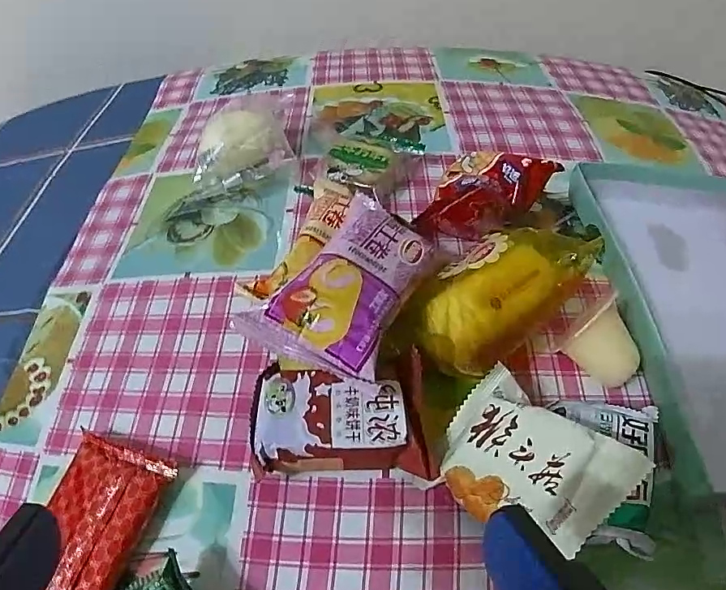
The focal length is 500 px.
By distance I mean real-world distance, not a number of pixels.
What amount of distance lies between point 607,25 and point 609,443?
0.520 meters

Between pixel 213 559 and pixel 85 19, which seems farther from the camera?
pixel 85 19

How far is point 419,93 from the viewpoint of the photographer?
430 millimetres

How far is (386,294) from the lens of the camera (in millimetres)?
212

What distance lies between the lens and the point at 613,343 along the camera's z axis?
0.725 ft

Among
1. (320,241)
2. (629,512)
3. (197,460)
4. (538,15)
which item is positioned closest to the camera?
(629,512)

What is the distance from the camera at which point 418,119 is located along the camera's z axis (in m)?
0.400

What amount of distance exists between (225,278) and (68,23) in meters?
0.484

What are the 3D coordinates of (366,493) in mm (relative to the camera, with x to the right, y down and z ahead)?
(3, 85, 206)

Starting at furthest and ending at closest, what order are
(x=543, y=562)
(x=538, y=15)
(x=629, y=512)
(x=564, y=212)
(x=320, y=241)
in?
(x=538, y=15) → (x=564, y=212) → (x=320, y=241) → (x=629, y=512) → (x=543, y=562)

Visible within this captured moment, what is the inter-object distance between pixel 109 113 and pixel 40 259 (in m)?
0.242

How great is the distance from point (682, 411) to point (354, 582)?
0.168 m

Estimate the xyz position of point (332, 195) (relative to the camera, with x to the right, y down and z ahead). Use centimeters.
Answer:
(-1.6, -5.7, 28.1)

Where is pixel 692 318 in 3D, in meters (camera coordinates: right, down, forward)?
(0.207, 0.006, 0.262)

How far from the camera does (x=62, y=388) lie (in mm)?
245

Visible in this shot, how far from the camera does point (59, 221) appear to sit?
35.4 centimetres

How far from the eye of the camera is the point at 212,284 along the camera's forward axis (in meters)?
0.290

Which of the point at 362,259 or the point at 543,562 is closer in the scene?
the point at 543,562

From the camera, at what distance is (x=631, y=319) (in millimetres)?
253

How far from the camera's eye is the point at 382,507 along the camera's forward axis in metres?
0.200

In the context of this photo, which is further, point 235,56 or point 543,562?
point 235,56

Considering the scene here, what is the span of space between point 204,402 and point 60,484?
0.085 m

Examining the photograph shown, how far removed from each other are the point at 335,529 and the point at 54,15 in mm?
661
